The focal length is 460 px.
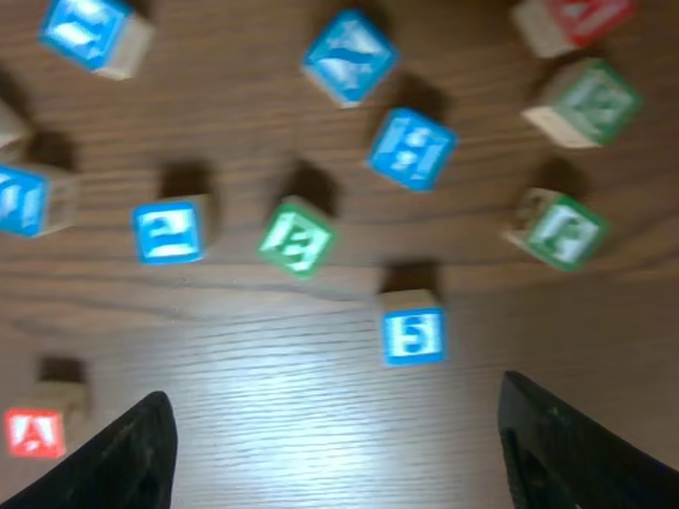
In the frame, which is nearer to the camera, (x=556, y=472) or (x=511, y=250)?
(x=556, y=472)

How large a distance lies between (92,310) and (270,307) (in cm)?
10.4

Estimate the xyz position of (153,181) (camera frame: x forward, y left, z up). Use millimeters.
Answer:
(245, 101, 40)

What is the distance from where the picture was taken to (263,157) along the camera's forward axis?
0.244 metres

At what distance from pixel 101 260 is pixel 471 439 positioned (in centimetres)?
24.6

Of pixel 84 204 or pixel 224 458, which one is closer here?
pixel 84 204

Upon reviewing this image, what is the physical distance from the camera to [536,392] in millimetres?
83

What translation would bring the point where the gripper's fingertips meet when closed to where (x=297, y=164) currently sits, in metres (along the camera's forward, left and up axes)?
(0.150, 0.019, 0.083)

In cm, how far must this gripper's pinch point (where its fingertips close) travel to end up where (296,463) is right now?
21.7

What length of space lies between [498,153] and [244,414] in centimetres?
21.2

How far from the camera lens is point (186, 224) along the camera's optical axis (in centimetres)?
22.0

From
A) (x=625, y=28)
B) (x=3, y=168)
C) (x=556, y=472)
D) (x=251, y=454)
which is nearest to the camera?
(x=556, y=472)

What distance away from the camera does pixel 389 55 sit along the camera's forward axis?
205mm

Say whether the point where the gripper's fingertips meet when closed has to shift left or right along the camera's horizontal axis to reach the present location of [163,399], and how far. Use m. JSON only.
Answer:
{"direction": "left", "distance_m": 0.031}

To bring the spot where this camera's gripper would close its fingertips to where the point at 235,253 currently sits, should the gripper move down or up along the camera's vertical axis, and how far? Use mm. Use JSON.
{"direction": "up", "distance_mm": 35}

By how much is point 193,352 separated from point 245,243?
0.074 metres

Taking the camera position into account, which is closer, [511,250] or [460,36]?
[460,36]

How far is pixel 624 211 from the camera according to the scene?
0.843 ft

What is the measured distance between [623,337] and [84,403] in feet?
1.065

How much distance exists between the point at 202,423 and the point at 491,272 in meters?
0.195

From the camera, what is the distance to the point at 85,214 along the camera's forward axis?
0.812 feet

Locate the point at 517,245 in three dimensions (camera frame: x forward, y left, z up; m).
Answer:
(0.259, -0.099, 0.005)

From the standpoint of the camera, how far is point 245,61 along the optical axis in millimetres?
232

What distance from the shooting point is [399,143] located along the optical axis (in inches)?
8.46

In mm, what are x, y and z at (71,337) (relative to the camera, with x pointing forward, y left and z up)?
(264, 158, -49)

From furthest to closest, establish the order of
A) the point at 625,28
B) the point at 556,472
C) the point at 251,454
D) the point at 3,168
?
1. the point at 251,454
2. the point at 625,28
3. the point at 3,168
4. the point at 556,472

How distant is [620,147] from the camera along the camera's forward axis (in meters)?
0.249
